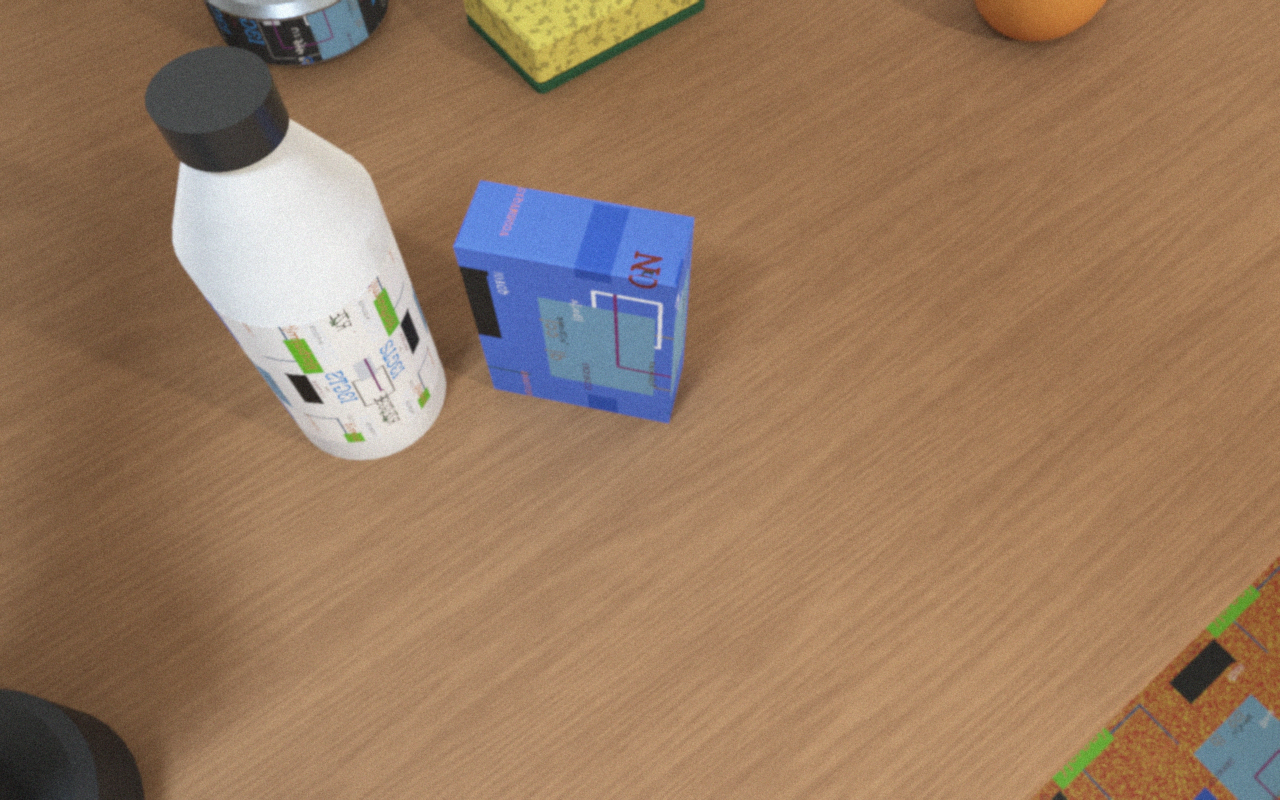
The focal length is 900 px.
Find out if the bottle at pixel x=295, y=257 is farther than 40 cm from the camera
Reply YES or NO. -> NO
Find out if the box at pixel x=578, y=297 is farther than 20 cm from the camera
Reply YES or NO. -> YES
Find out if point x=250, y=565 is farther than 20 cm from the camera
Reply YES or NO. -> YES
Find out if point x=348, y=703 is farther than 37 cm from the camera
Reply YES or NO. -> NO
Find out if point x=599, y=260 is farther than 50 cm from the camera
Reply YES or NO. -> NO
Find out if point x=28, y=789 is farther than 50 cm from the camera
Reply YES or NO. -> NO
